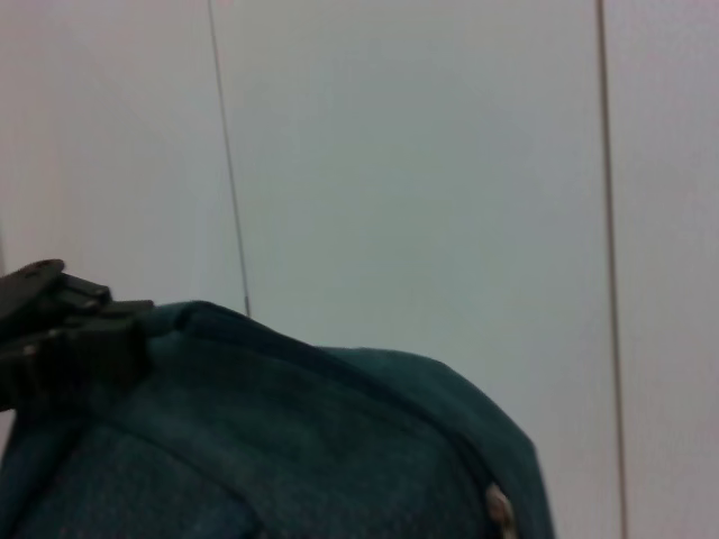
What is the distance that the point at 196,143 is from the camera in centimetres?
66.9

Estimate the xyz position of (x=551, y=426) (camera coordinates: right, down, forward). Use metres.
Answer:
(0.122, 0.102, 0.453)

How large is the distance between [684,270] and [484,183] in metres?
0.14

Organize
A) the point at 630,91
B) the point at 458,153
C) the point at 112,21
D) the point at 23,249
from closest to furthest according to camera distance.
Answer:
1. the point at 630,91
2. the point at 458,153
3. the point at 112,21
4. the point at 23,249

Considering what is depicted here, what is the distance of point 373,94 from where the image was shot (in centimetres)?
50.3

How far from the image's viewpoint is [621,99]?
15.12 inches

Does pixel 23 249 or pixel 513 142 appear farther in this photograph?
pixel 23 249

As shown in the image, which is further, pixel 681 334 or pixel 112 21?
pixel 112 21

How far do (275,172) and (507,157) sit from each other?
0.757 ft

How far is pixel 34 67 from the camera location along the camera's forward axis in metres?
0.91

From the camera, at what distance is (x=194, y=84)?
2.137ft

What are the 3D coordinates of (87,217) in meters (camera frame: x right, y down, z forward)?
(-0.359, -0.070, 0.878)

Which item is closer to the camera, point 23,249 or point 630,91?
point 630,91

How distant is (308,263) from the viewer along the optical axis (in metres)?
0.59

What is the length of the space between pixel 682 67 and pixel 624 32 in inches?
1.51

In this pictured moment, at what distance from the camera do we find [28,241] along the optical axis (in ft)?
3.50

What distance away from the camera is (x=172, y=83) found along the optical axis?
67.8cm

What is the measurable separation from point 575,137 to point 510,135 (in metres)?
0.04

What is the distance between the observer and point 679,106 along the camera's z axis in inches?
14.34

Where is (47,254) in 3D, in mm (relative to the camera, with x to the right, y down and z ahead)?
(-467, -26, 1005)

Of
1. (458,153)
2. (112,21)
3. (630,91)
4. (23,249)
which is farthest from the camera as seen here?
(23,249)

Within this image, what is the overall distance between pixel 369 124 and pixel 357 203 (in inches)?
2.47

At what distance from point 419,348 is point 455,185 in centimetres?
13.0
